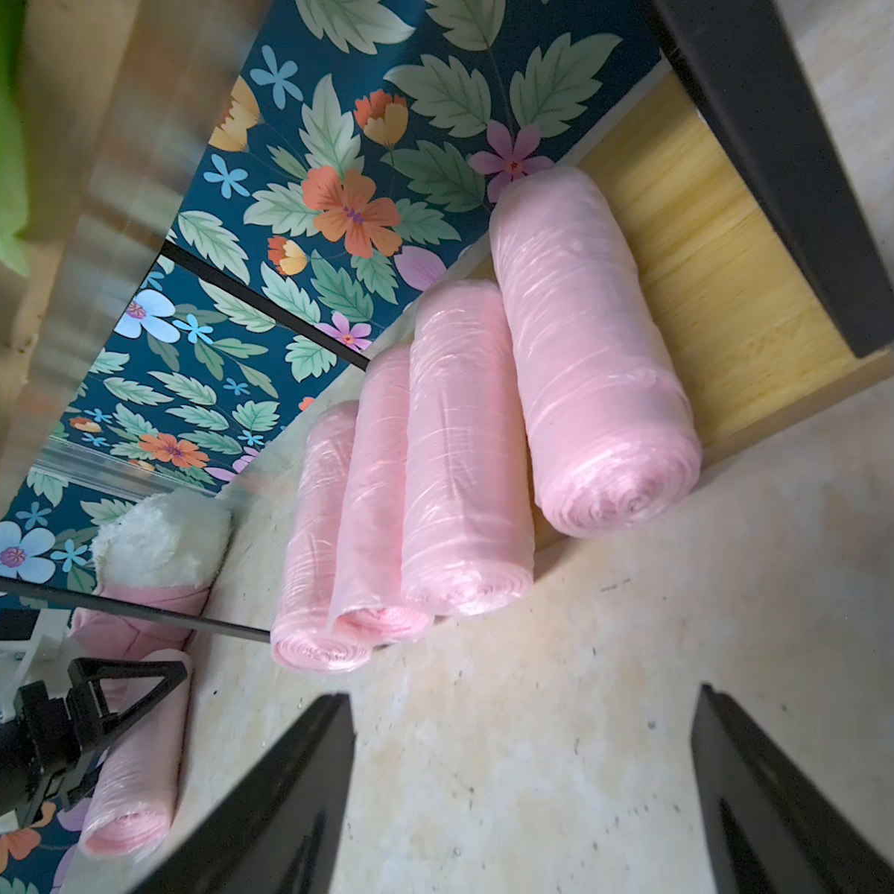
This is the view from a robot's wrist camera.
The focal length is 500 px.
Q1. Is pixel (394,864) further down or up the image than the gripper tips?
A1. Down

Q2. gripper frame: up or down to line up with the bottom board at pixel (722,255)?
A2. Up

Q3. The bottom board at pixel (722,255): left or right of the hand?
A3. Right

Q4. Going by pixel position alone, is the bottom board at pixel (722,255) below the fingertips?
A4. No

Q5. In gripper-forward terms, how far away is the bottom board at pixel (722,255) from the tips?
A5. ~13.0 cm

